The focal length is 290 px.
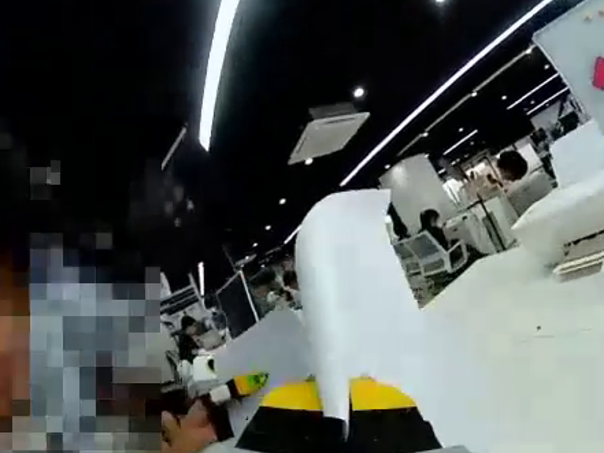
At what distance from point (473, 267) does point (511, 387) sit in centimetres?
82.8

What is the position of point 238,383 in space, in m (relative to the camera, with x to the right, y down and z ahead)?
(-0.094, 0.216, 0.353)

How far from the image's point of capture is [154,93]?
2.042 m

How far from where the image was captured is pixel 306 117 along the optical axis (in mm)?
3221

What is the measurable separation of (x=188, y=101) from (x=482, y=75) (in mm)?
4836

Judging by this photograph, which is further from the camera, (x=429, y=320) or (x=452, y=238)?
(x=452, y=238)

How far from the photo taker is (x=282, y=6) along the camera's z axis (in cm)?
180.0

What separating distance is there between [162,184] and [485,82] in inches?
219.64

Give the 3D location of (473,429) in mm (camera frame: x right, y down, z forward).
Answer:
(212, 258, 250)

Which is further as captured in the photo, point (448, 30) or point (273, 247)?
point (273, 247)

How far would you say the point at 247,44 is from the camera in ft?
6.779

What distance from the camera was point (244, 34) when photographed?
1.953 metres

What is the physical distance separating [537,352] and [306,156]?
12.345 feet

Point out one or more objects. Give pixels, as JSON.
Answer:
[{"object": "white printer", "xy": [589, 225]}, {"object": "red magnet", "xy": [601, 73]}]

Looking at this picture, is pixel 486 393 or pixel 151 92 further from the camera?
pixel 151 92

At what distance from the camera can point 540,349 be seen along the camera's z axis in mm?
303

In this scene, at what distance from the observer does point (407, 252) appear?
3.416 m

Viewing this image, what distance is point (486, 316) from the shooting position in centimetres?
53.7
